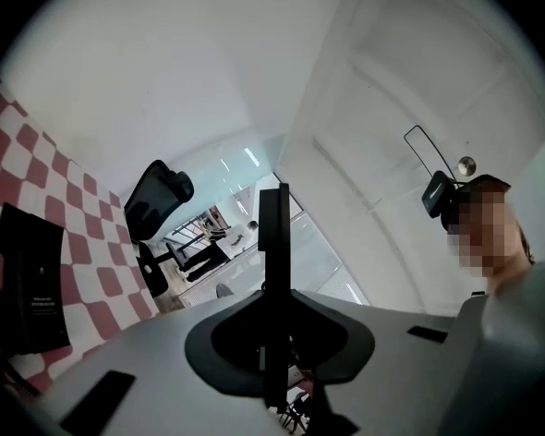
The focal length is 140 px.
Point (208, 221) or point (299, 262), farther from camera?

Point (208, 221).

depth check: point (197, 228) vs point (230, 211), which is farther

Point (230, 211).

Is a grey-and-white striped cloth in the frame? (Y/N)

N.

